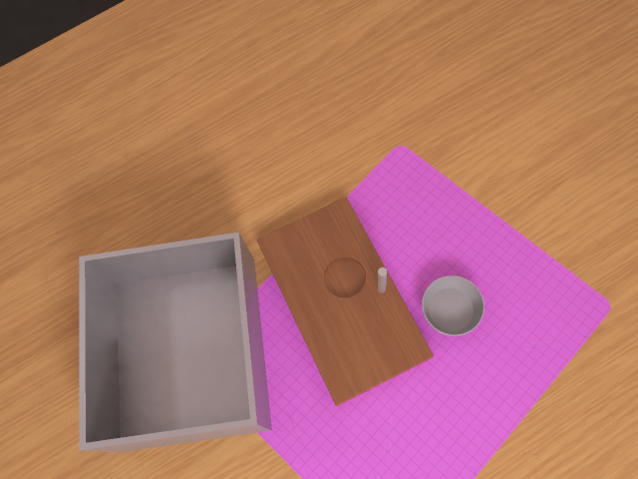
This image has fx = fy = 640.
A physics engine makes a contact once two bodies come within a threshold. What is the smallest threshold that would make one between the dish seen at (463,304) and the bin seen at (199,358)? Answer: 18.3cm
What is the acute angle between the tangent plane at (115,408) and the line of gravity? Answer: 2°
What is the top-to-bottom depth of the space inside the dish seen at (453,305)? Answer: 1.9cm
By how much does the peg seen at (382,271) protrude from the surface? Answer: 6.8cm
